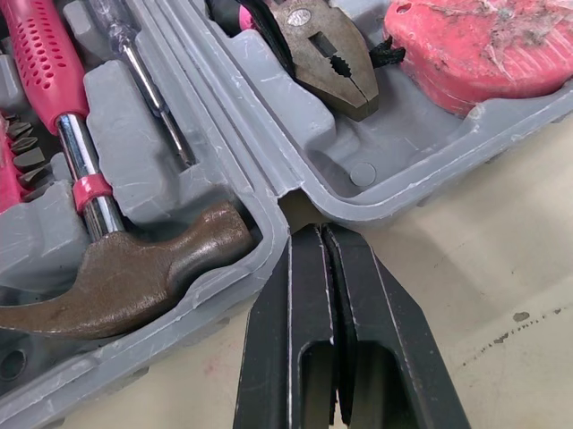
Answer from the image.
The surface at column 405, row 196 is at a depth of 86 mm.
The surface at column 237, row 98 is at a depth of 111 mm.
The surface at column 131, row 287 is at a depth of 90 mm.
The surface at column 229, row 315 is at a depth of 92 mm.
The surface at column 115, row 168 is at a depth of 109 mm.
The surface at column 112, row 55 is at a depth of 143 mm.
